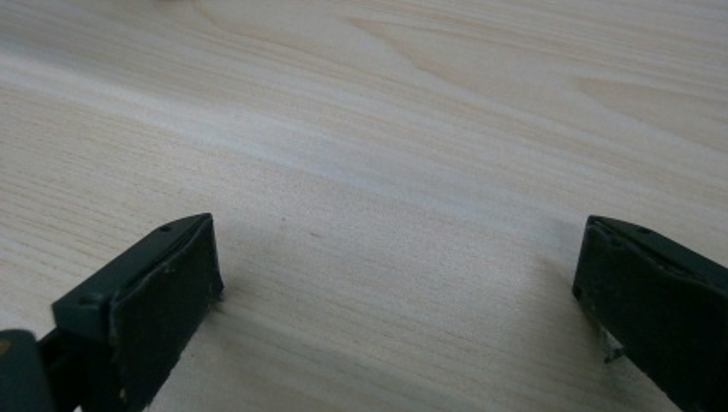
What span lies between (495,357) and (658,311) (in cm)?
3.7

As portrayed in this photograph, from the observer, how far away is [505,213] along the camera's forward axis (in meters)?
0.11

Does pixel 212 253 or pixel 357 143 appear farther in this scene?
pixel 357 143

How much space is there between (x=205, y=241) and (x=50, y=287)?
56 mm

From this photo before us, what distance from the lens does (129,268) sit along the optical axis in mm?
62

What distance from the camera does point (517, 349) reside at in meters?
0.09

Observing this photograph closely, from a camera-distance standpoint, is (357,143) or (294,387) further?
(357,143)

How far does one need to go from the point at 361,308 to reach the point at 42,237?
0.306 ft

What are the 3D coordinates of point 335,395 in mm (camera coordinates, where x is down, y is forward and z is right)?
(45, 88, -6)

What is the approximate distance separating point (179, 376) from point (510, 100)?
129mm

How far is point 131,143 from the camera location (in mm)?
120

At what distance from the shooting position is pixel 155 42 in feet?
0.46

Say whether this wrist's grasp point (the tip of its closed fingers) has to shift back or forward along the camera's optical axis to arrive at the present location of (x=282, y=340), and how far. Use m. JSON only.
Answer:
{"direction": "back", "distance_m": 0.019}

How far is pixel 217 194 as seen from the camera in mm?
112

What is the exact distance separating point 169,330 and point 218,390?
0.03m

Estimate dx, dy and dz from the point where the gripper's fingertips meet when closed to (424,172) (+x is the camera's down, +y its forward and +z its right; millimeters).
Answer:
(-19, 3, 10)

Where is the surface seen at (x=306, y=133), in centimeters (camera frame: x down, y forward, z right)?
(-2.4, 12.2, -1.8)

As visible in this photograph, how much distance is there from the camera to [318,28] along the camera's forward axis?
0.14 m

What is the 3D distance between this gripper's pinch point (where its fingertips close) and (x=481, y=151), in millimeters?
39

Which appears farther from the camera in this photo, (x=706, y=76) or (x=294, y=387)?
(x=706, y=76)

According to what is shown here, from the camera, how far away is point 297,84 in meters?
0.13

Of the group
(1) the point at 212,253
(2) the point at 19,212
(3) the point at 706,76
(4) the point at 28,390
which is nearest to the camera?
(4) the point at 28,390

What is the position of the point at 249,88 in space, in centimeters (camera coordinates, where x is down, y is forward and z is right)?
(-4.1, 13.0, -3.9)

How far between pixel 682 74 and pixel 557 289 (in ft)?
0.33

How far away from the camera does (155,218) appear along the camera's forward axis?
0.11m

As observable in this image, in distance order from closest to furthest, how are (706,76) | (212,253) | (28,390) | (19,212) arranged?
(28,390), (212,253), (19,212), (706,76)

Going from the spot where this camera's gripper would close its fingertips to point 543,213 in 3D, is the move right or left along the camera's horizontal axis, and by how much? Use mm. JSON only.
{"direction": "right", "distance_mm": 44}
